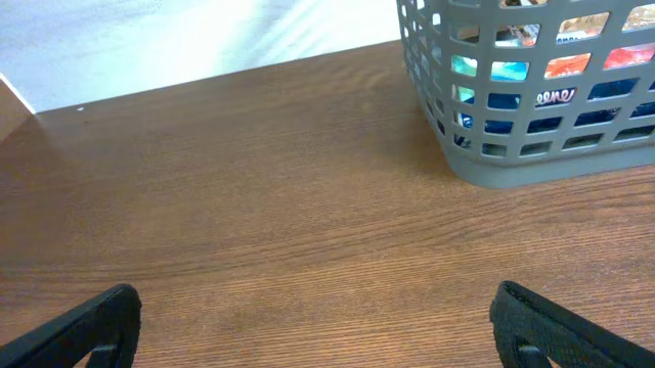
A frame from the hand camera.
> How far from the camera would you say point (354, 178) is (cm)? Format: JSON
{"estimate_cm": 33.5}
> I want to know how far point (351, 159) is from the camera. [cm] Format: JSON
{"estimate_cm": 35.6}
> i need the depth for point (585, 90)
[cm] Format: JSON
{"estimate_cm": 21.5}
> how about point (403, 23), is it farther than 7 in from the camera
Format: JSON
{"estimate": true}
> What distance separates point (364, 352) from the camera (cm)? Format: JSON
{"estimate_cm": 21.3}
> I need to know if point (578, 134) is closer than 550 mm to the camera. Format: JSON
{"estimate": true}
